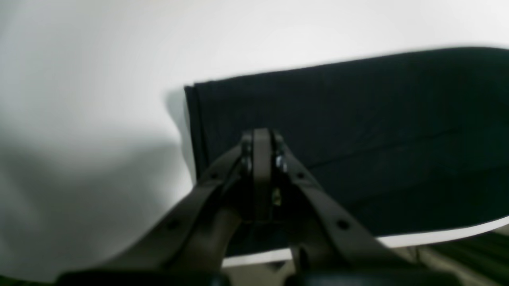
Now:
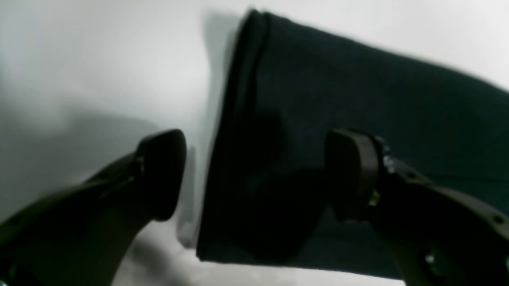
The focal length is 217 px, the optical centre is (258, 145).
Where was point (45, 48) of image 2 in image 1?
[63, 51]
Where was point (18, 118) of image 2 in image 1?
[59, 99]
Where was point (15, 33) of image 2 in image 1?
[44, 47]
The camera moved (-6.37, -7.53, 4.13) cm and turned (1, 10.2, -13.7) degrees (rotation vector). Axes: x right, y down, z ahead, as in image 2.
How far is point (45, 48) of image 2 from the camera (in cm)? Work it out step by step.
In image 1: (63, 51)
Lens distortion: too large to triangulate
Depth ≈ 13.6 cm
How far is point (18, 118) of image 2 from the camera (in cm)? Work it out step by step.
In image 1: (59, 99)
Lens distortion: too large to triangulate
Depth ≈ 13.4 cm
